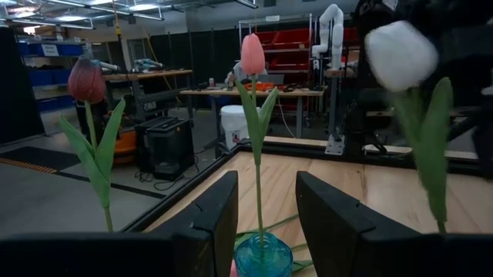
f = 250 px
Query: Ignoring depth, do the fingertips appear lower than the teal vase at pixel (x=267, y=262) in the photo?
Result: no
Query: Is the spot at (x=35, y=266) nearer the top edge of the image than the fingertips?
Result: no
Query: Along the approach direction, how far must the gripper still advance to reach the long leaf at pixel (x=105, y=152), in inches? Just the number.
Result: 4.8
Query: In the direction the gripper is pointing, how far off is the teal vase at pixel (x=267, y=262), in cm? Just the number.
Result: 12.9
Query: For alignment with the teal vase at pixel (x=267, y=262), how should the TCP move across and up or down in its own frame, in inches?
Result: right: 0.5 and down: 7.0
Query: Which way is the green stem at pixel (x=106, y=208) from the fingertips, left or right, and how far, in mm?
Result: left: 150
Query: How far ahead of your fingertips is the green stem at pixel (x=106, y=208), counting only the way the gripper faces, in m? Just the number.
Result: 0.109
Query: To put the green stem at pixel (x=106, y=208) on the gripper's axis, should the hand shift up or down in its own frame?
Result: down
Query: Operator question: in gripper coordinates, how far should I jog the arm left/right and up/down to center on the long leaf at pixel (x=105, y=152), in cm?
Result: left: 14.7 and down: 3.6
